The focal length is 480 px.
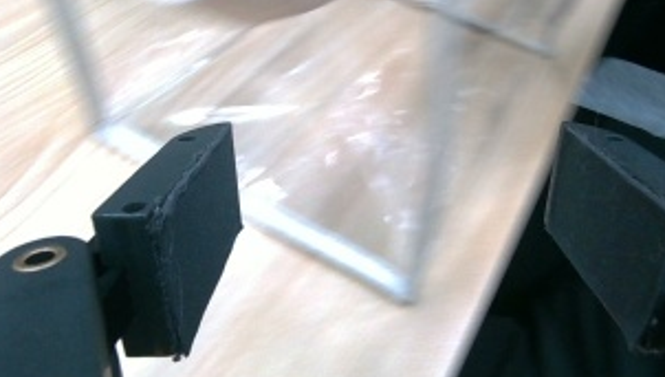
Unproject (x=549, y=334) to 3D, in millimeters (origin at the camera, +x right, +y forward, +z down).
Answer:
(143, 307, 96)

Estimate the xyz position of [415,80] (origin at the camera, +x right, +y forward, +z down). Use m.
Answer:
(0.059, 0.334, -0.077)

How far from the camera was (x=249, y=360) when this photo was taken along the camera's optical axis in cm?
21.4

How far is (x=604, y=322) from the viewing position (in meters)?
0.296

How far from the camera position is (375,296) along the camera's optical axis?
0.235 metres

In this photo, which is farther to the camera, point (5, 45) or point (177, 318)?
point (5, 45)

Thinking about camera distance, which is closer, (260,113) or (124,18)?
(260,113)

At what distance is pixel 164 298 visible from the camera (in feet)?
0.233

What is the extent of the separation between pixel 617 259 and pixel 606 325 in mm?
267

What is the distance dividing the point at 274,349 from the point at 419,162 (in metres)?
0.137

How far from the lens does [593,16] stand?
40.4cm

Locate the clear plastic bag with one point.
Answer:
[342, 128]

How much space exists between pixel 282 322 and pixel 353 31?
0.760 ft

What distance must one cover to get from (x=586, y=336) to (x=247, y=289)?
0.219 metres

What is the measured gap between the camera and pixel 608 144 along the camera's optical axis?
0.261 ft

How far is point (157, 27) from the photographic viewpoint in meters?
0.349

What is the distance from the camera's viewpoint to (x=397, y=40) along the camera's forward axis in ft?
1.183

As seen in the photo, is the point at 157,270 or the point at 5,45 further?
the point at 5,45
